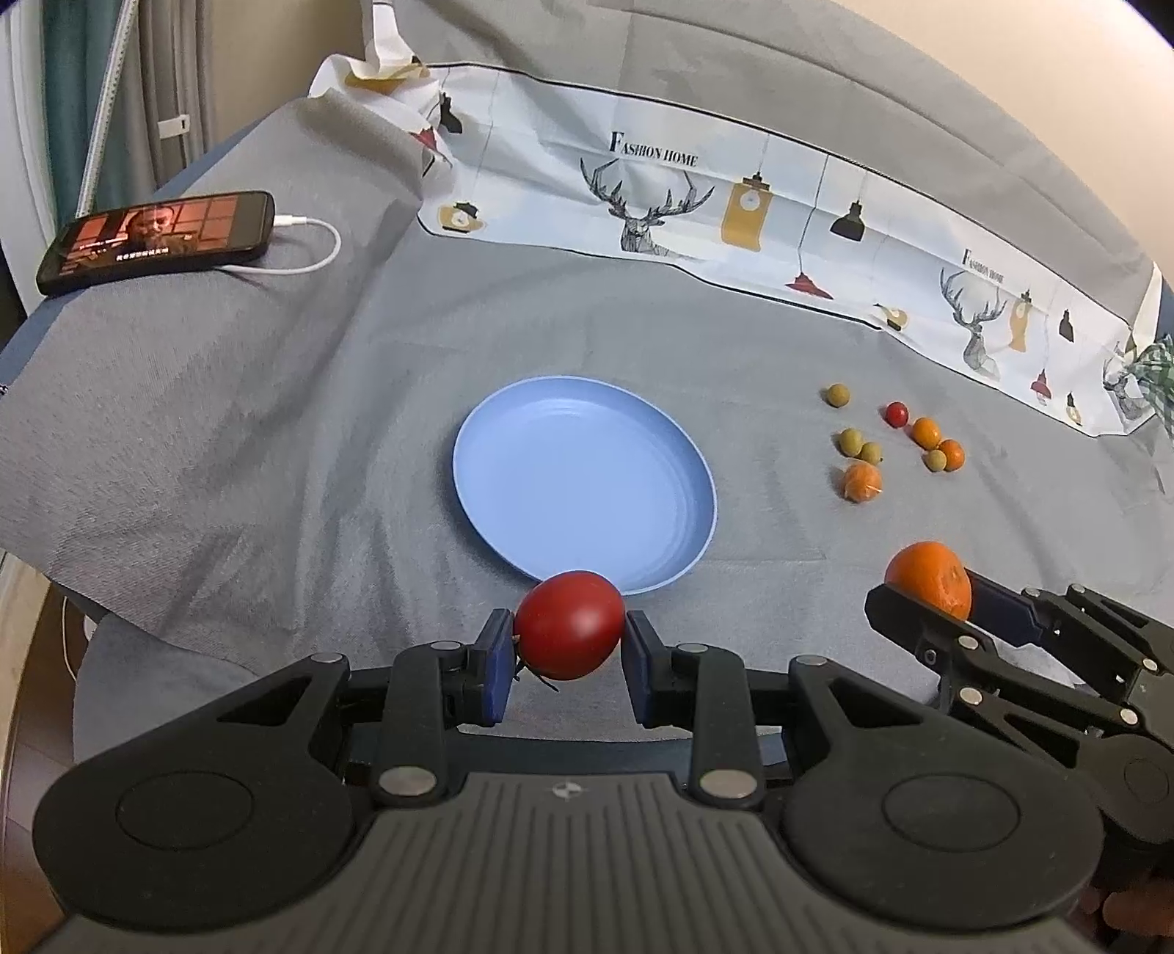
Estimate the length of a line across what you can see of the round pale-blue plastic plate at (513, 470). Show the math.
Real size ≈ 19.9 cm
Edge pixels: (452, 460), (717, 506)
Size in the image = sqrt((717 - 452)^2 + (506 - 460)^2) = 269 px
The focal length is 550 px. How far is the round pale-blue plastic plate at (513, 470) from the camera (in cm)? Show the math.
Depth = focal length * real size / size in the image = 550 * 19.9 / 269 = 40.7 cm
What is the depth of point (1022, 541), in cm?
50.0
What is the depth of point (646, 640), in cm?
12.1
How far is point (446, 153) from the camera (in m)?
0.57
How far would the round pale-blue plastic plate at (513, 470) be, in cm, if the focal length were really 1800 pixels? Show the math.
Depth = focal length * real size / size in the image = 1800 * 19.9 / 269 = 133.2 cm
